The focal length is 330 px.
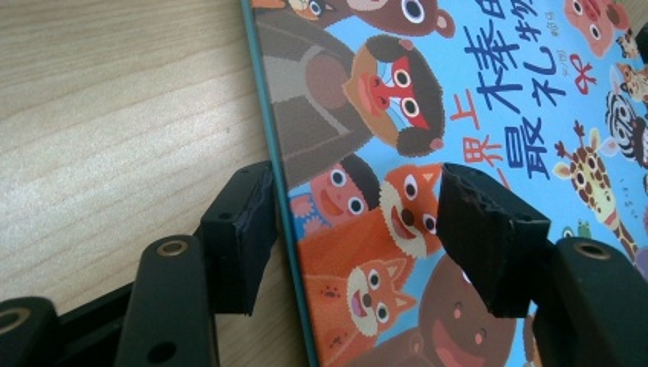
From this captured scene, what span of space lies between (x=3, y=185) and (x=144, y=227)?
0.03 meters

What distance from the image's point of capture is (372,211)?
102 mm

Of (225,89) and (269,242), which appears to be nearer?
(269,242)

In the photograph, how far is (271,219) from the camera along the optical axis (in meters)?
0.09

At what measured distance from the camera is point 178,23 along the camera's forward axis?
0.354ft

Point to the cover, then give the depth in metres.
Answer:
(459, 115), 0.131 metres

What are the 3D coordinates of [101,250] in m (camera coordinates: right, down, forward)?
(-0.059, 0.018, 0.087)

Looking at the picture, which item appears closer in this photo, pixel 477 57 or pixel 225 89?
pixel 225 89

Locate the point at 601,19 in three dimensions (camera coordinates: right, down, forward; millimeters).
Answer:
(172, -102, 205)

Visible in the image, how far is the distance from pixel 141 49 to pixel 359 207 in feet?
0.27

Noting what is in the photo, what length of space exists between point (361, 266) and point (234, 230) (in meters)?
0.04

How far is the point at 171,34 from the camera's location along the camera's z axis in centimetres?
10.6

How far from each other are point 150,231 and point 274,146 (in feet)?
0.14

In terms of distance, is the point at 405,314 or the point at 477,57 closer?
the point at 405,314

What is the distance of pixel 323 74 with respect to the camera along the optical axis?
106mm

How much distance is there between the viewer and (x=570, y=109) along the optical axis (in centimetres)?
17.2

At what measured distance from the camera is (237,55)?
4.37 inches

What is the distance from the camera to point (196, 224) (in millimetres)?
98
